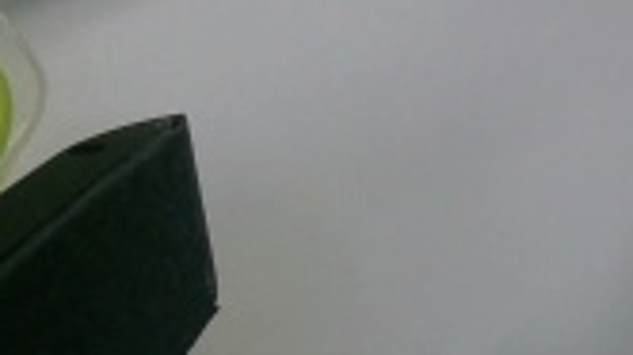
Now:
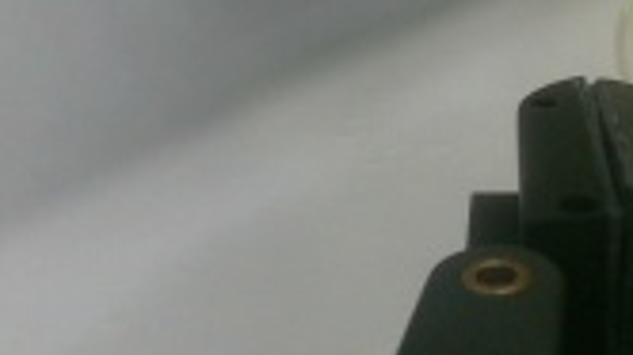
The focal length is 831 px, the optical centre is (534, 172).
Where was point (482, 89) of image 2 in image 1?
out of view
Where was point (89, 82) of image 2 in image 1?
out of view
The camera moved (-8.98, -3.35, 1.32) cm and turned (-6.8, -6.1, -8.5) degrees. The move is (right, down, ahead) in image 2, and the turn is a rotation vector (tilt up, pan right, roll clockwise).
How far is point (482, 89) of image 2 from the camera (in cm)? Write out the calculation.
In image 1: out of view, so can't triangulate
Estimated depth ~ 17.1 cm
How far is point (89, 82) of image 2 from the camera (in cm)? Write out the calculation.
In image 1: out of view, so can't triangulate
Estimated depth ~ 16.5 cm
